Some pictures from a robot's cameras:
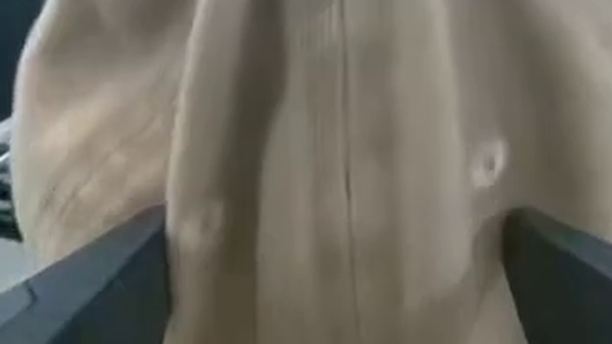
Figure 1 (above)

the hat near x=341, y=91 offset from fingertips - Left 0.2 centimetres / up 3.0 centimetres / back 0.3 centimetres
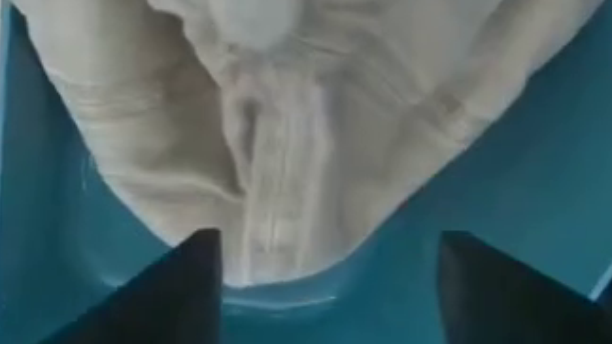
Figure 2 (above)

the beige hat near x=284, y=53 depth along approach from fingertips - 5.2 centimetres
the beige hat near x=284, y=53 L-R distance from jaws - Left 1.0 centimetres
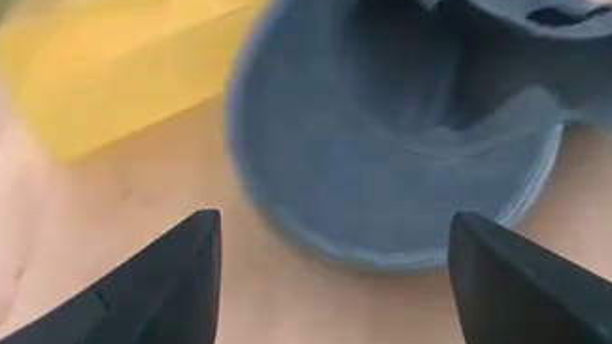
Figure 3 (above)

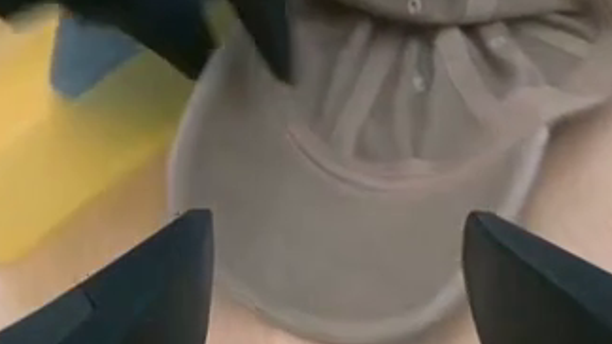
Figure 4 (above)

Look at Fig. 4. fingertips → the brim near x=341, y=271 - 17.8 centimetres
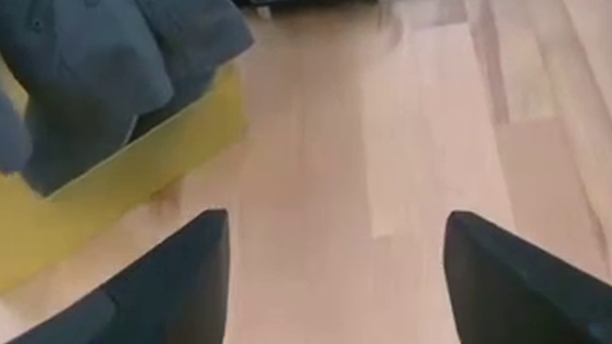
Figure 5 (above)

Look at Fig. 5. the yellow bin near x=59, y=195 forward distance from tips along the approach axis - 28.6 centimetres
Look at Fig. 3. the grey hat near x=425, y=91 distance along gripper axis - 27.6 centimetres
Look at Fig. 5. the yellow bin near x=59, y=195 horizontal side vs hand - Left
